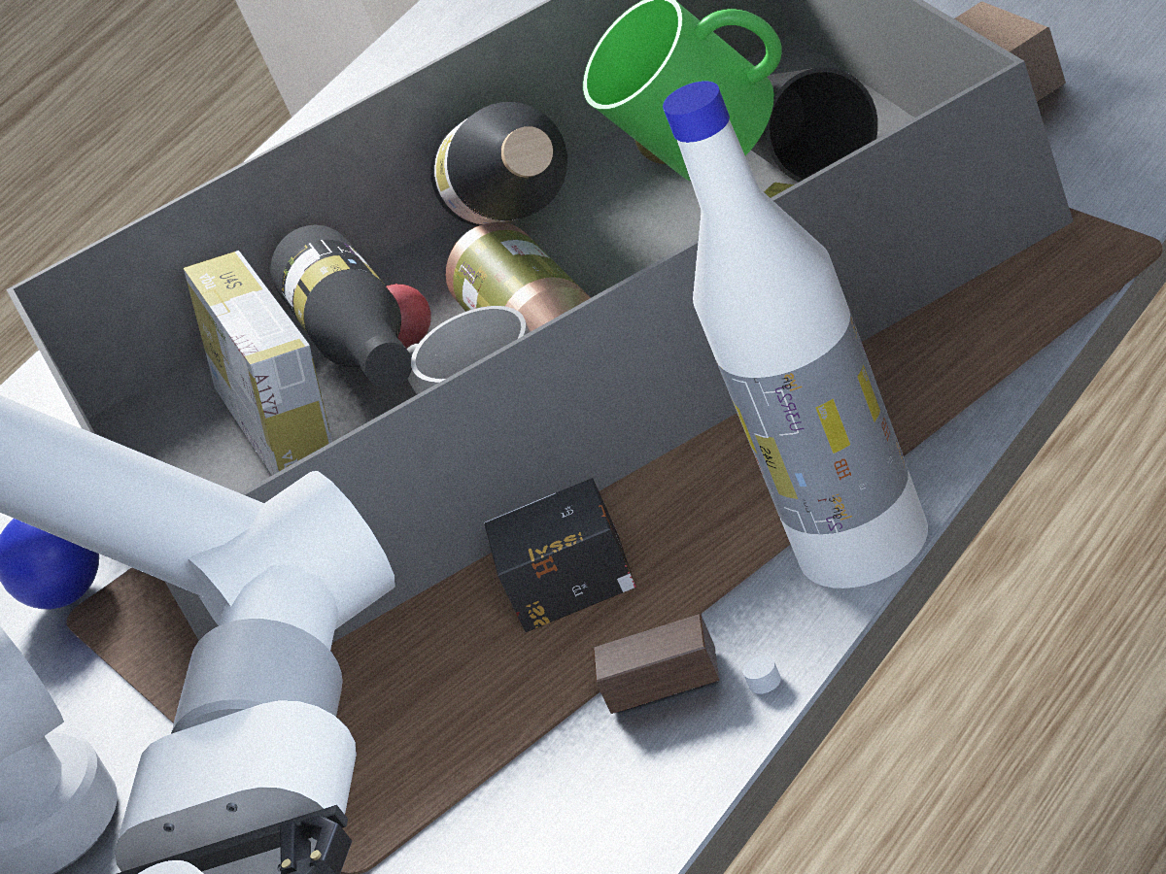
Input: What's the additional depth of the spot at (x=386, y=259) compared with the cap near (x=762, y=674) in meters? Round it.
Output: 0.5 metres
Input: If I'm looking through this camera, how far away is the cup near (x=815, y=120) in meters? Round it.
Output: 1.9 metres
Input: what is the distance from camera to the spot at (x=177, y=49) minus the distance to the spot at (x=461, y=376)
Use meters. Round it.
Output: 3.3 metres
Input: Give me the depth of the box near (x=559, y=554). Use meters. Round it.
Output: 1.6 metres
Input: Is the ball near (x=44, y=567) nearer to the camera than the spot at (x=139, y=536), or the other way round?
Output: the spot at (x=139, y=536)
